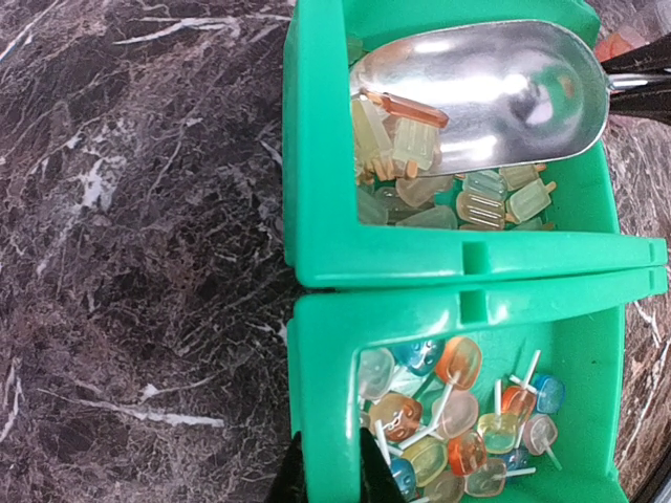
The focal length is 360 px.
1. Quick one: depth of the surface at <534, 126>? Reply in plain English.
By my estimate, the surface at <534, 126> is 4.9 inches from the camera.
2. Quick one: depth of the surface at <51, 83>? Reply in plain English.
By my estimate, the surface at <51, 83> is 6.5 inches from the camera.
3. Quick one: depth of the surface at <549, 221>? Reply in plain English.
By my estimate, the surface at <549, 221> is 6.6 inches from the camera.
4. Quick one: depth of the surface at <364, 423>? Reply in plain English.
By my estimate, the surface at <364, 423> is 5.1 inches from the camera.
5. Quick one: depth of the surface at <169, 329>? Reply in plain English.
By my estimate, the surface at <169, 329> is 6.5 inches from the camera.
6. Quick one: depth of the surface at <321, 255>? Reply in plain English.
By my estimate, the surface at <321, 255> is 2.4 inches from the camera.
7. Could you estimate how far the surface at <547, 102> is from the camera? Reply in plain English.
The surface at <547, 102> sits 4.7 inches from the camera.
